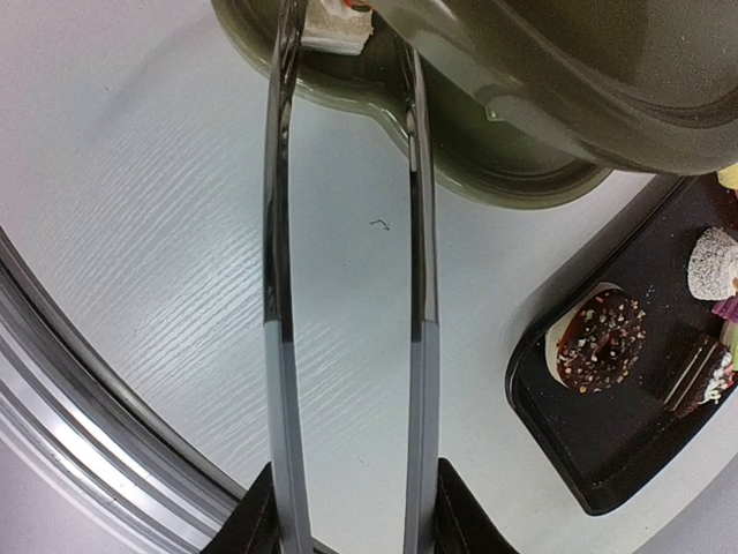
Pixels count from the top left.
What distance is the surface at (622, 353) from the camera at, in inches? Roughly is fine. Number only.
8
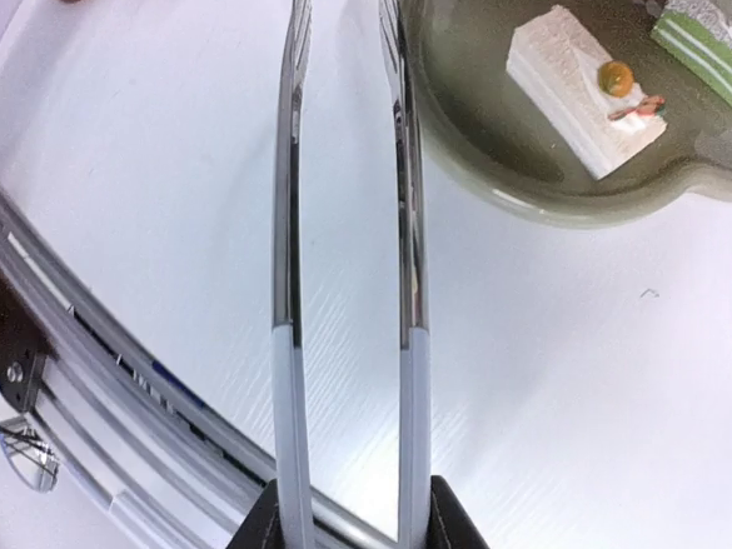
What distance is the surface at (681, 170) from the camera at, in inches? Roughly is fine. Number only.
6
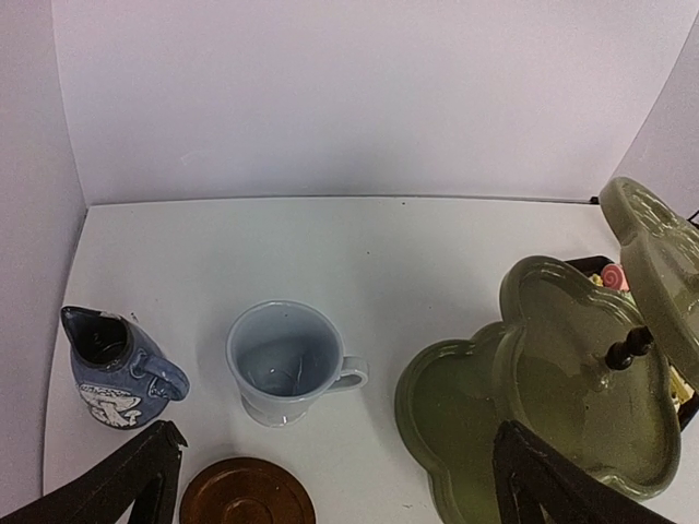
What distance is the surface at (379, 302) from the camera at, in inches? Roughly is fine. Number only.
17
